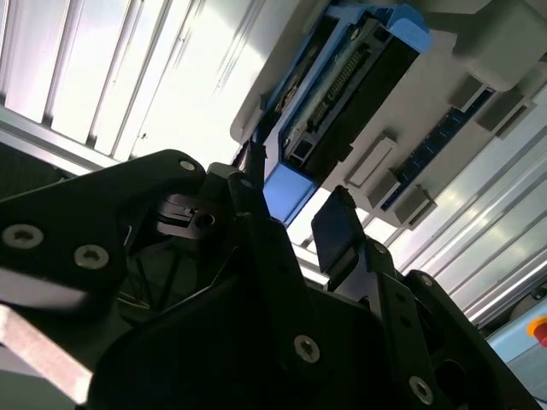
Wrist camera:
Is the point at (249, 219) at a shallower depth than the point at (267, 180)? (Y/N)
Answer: Y.
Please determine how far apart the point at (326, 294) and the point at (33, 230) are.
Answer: 2.7 in.
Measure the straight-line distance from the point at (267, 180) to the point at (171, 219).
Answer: 2.5 in.
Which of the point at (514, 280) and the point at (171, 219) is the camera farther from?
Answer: The point at (514, 280).
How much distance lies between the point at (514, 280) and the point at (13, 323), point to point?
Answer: 19.6 in.
